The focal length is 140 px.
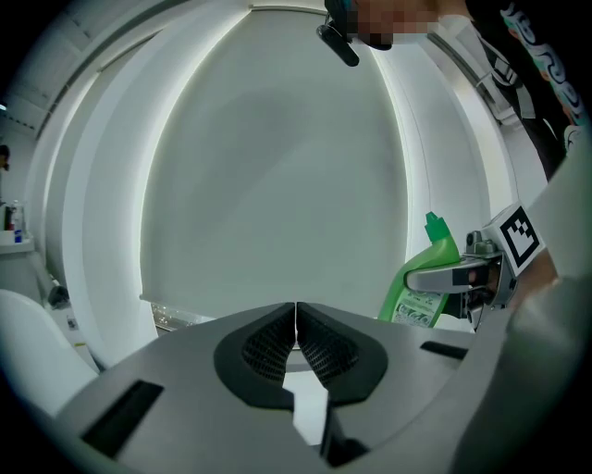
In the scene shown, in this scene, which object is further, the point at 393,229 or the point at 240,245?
the point at 393,229

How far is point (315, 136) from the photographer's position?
32.3 centimetres

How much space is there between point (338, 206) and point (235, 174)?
264 millimetres

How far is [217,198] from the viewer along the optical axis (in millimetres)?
304

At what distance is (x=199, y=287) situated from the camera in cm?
30.5

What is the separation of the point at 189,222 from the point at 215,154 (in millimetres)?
187

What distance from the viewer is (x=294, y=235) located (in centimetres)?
32.6

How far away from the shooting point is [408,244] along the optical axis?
1.206 ft

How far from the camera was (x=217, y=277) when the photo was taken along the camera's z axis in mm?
310

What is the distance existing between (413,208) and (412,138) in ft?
0.848

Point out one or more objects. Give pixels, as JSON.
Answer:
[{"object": "cleaner bottle", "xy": [434, 255]}]

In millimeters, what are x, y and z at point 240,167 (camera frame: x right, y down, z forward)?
(-135, -168, 306)

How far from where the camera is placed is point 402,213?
14.18 inches

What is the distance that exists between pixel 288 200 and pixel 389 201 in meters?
0.290

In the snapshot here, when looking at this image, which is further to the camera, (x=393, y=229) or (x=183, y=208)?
(x=393, y=229)

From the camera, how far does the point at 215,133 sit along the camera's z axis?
0.294m

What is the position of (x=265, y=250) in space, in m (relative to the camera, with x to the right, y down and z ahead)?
(-0.072, 0.033, 0.320)
